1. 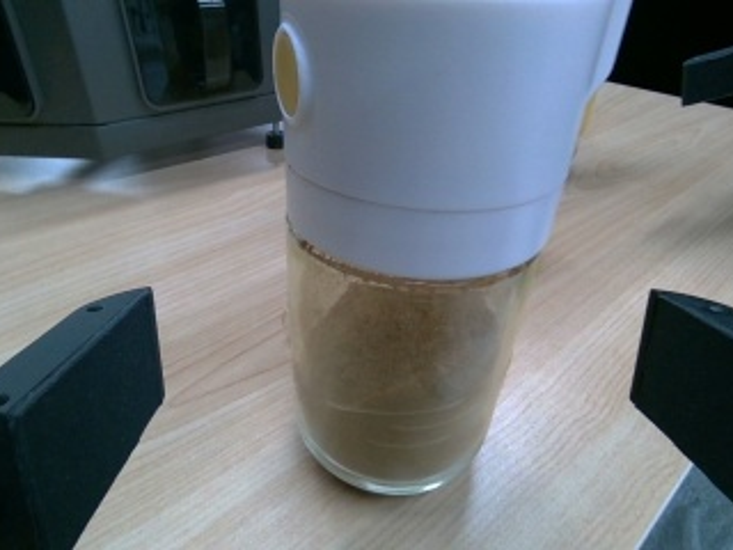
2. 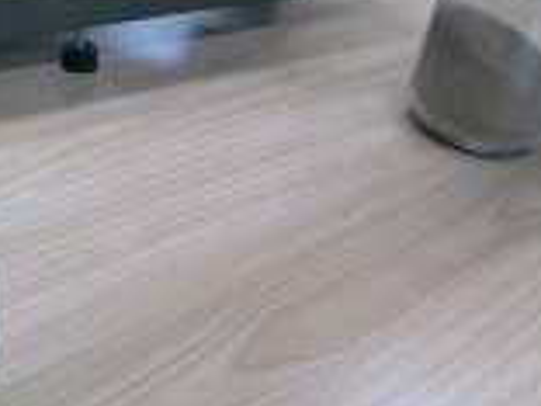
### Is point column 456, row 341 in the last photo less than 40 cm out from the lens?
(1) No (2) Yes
2

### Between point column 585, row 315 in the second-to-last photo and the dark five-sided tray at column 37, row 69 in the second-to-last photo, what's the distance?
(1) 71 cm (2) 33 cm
2

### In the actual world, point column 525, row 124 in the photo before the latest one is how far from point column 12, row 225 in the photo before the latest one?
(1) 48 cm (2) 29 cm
2

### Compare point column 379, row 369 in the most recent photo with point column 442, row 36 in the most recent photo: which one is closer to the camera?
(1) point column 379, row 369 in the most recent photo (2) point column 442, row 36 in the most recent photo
1

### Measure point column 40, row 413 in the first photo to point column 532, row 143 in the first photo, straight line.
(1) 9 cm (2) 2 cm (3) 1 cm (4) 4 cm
1

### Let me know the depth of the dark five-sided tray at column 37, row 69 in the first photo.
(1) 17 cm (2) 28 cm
2

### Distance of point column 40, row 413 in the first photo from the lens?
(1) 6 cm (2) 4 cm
1

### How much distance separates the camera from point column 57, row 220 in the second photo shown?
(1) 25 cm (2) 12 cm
1

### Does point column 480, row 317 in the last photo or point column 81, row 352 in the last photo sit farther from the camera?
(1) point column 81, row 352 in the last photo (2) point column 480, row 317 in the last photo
2

